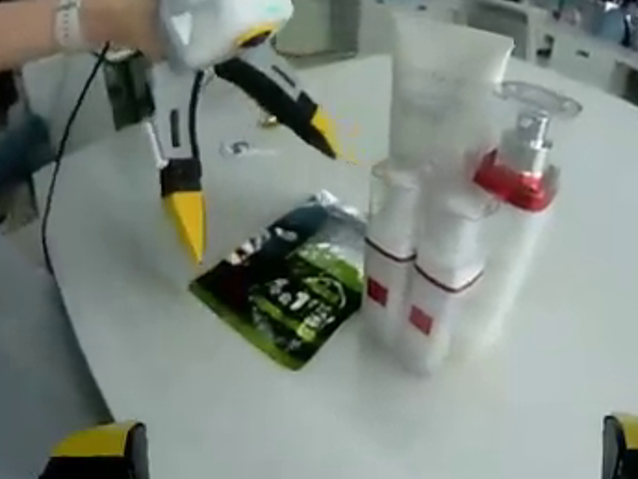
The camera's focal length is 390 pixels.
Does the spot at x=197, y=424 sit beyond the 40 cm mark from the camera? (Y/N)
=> N
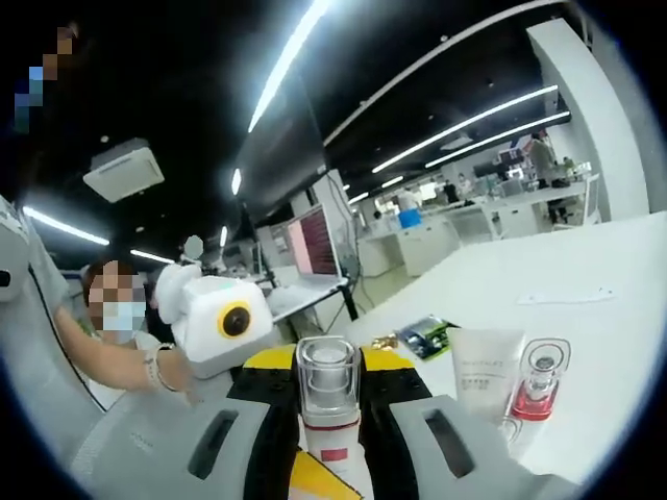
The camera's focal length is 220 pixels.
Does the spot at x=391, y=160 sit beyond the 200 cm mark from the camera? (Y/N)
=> Y
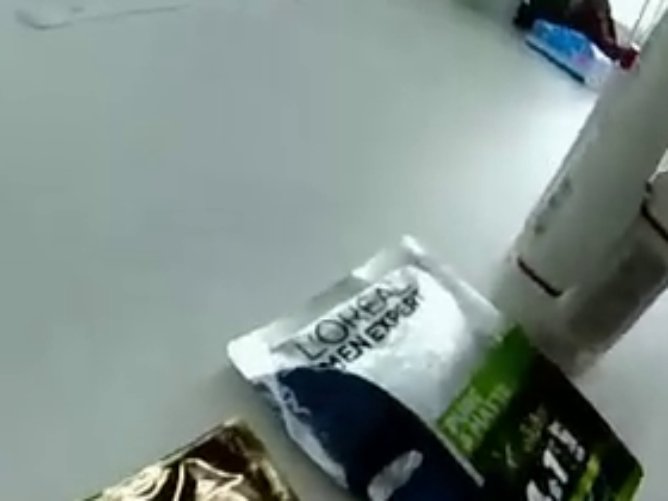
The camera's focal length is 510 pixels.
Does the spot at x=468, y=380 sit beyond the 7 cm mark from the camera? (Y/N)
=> Y
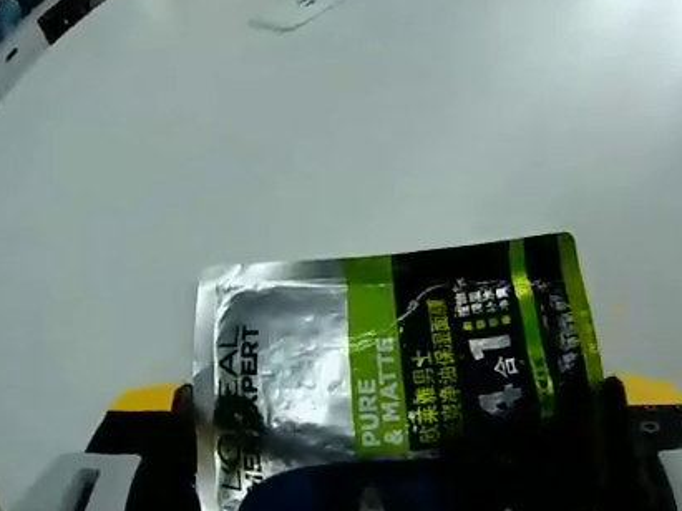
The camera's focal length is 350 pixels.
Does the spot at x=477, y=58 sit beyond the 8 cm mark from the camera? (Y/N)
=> Y
